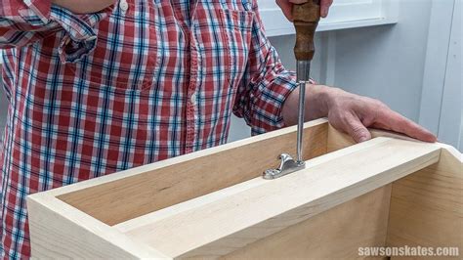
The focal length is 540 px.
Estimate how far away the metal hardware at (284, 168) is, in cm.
57.2
